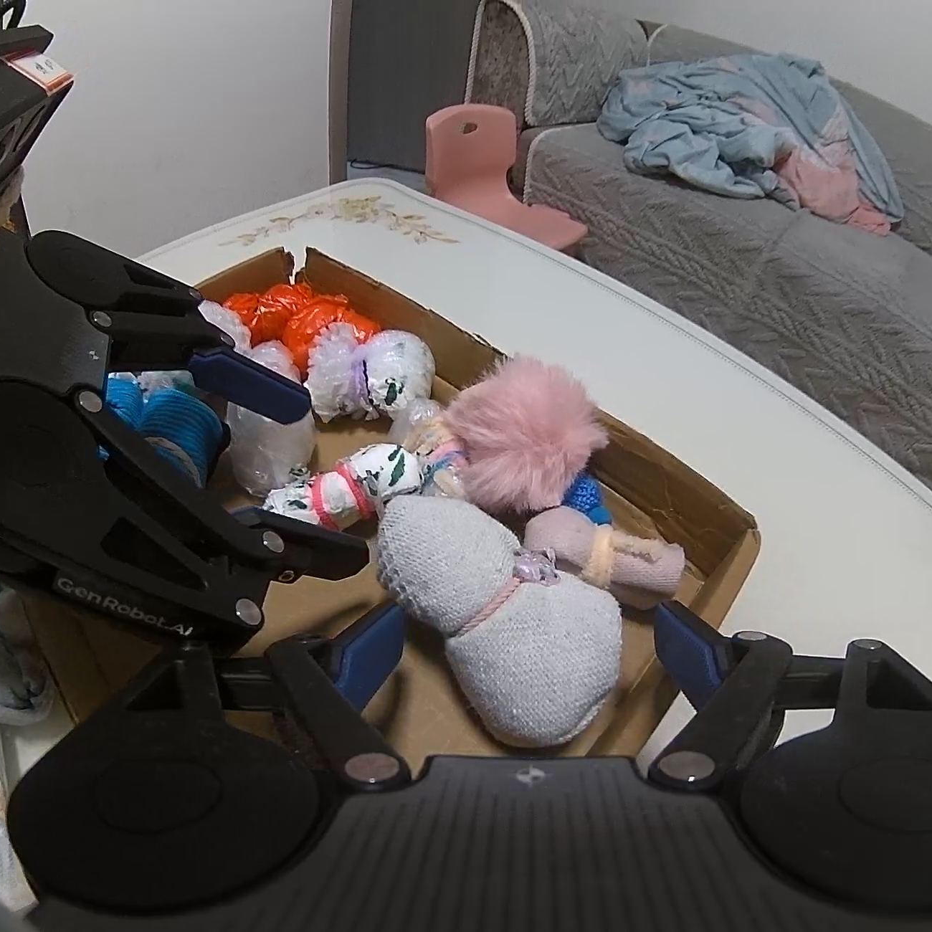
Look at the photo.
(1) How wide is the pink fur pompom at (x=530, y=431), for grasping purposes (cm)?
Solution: Around 5.4 centimeters across.
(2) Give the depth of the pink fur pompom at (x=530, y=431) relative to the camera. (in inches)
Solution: 8.0 inches.
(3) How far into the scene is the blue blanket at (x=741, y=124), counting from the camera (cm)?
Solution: It's about 89.6 centimeters away.
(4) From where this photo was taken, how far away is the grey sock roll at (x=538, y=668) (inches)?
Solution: That's 5.8 inches.
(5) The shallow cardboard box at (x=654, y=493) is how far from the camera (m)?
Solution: It's about 0.223 meters away.
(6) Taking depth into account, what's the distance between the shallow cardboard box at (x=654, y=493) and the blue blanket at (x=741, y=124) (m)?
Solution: About 1.124 meters, straight-line.
